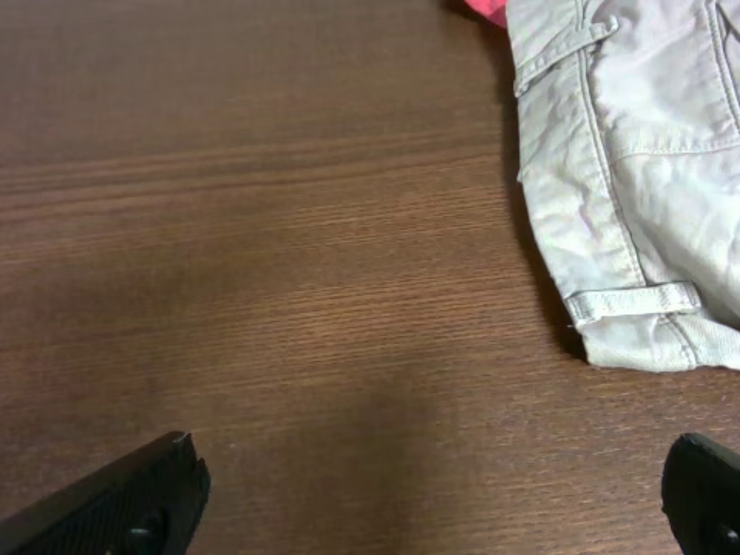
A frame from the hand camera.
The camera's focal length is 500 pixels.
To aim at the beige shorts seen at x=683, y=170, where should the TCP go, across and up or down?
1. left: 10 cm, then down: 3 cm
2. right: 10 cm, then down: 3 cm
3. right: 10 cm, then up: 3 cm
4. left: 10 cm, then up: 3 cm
3

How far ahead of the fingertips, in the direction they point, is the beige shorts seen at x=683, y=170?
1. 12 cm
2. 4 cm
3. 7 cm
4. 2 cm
1

